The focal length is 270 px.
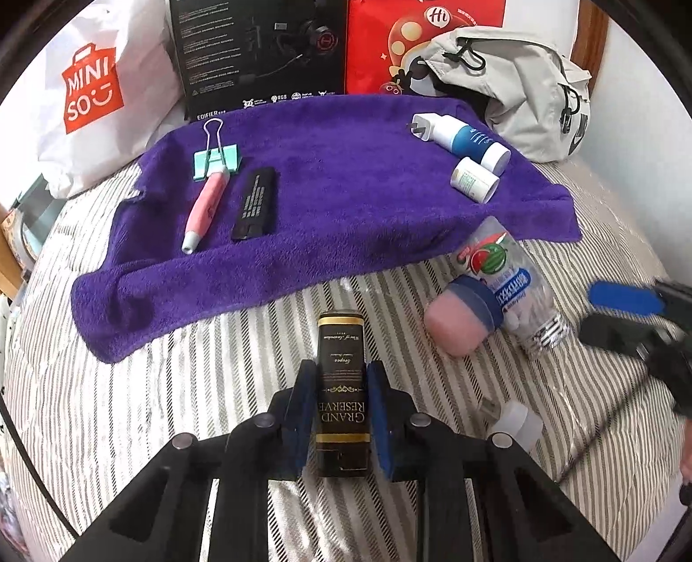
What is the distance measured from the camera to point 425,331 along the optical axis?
139 millimetres

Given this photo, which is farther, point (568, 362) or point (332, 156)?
point (332, 156)

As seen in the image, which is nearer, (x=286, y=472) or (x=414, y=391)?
(x=286, y=472)

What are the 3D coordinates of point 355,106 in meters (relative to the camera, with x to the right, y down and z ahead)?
(0.011, -0.192, 0.254)

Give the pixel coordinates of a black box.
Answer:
[342,382]

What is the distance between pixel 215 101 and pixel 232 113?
0.09 meters

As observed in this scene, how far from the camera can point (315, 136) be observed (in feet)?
0.81

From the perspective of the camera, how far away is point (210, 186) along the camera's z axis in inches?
6.89

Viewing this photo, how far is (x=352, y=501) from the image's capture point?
89 millimetres

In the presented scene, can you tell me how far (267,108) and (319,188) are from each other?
131mm

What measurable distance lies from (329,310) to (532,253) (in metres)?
0.16

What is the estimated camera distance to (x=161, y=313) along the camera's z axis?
125mm

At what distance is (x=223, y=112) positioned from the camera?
284 mm

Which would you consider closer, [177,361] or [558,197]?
[177,361]

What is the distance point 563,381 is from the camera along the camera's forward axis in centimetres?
12.0

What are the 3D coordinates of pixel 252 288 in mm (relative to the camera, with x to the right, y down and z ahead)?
(-48, 4, 133)

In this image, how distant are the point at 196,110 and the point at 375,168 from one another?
0.860ft

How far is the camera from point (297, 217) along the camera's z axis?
0.18 m
